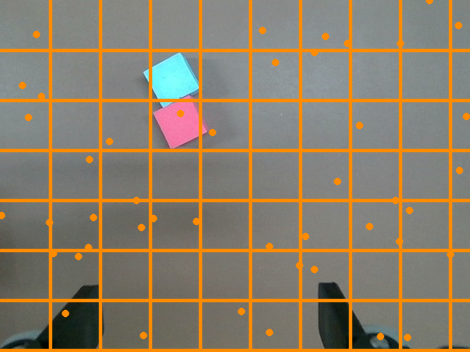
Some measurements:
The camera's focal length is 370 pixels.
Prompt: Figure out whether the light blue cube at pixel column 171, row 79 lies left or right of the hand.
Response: Left.

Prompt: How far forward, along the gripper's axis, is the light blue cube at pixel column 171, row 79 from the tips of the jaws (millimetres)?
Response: I'd say 382 millimeters.

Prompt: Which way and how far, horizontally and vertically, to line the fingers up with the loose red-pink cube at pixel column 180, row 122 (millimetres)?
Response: Needs 66 millimeters to the left and 63 millimeters up to point at the loose red-pink cube at pixel column 180, row 122.

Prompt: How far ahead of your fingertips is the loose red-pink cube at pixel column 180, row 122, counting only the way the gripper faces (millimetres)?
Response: That'd be 382 millimeters.

